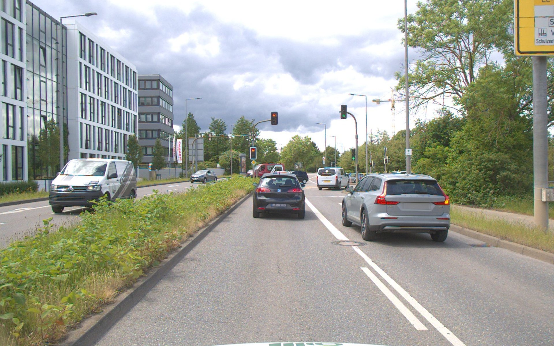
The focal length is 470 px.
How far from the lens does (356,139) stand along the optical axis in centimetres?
3443

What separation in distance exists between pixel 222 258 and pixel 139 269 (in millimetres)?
2392

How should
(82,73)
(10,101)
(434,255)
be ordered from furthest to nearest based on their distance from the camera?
(82,73) > (10,101) > (434,255)

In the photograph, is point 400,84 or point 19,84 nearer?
point 400,84

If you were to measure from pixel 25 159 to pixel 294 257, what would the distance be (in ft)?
141

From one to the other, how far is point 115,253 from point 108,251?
12 centimetres

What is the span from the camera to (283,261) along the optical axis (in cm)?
808

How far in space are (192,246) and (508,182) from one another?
72.2 feet

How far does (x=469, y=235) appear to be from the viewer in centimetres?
1160

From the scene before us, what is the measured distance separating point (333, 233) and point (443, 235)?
264 centimetres

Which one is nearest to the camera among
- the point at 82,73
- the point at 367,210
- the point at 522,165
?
the point at 367,210

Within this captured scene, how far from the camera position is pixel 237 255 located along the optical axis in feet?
27.7

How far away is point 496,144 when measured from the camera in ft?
89.2

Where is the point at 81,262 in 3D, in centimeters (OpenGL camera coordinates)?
(-228, -100, -531)

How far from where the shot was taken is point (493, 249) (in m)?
9.44

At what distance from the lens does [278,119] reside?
143ft

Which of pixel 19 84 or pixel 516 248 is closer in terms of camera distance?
pixel 516 248

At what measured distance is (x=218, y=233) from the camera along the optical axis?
11.3 meters

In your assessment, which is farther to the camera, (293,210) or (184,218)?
(293,210)

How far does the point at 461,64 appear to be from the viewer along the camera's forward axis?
93.3ft

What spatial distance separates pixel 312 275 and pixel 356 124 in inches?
1119

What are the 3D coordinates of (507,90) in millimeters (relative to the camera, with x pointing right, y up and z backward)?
(11342, 3843, -23440)

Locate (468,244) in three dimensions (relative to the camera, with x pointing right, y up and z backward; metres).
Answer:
(4.06, -1.54, -10.09)
